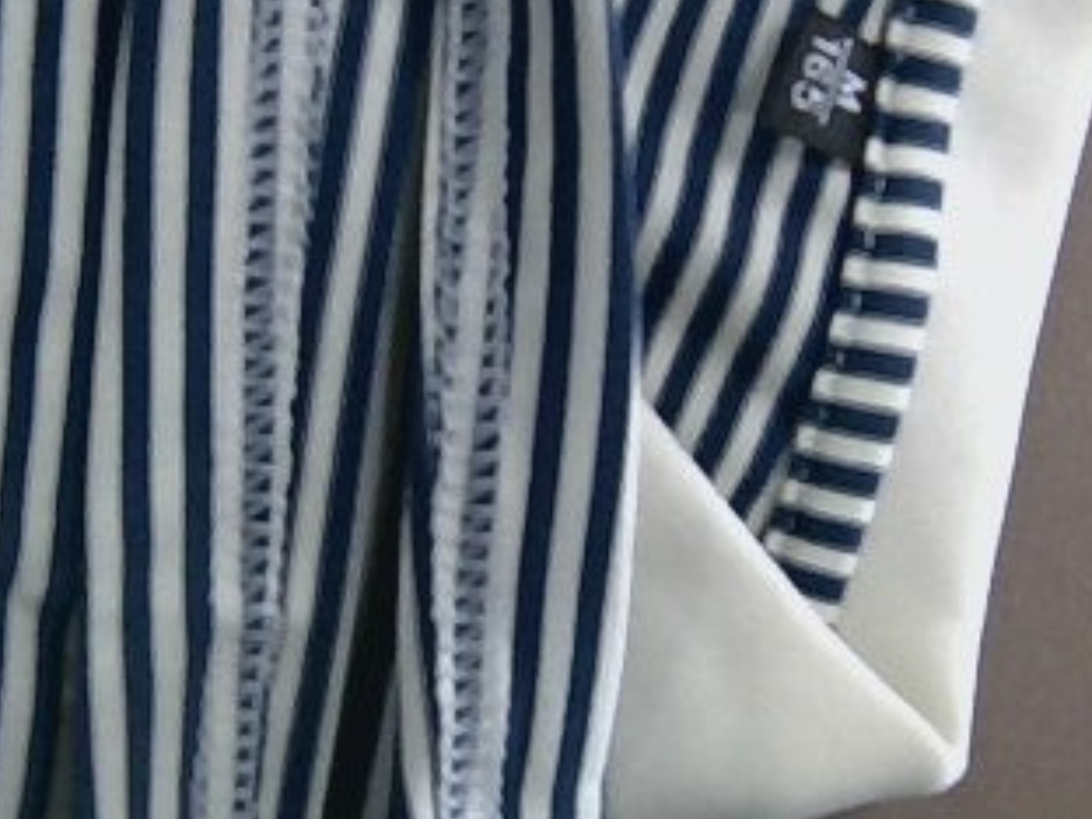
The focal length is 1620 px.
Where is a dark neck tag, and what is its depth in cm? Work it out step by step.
Location: (824, 71)
Edges: (803, 141), (852, 29)
Span in pixels = √((852 − 803)² + (141 − 29)²) = 122 px
Actual span ≈ 1.4 cm
Depth = focal length × actual span ÷ span in pixels = 1620 × 1.4 ÷ 122 = 18.6 cm
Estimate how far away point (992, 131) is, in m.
0.19
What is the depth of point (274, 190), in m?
0.16
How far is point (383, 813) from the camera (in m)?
0.17
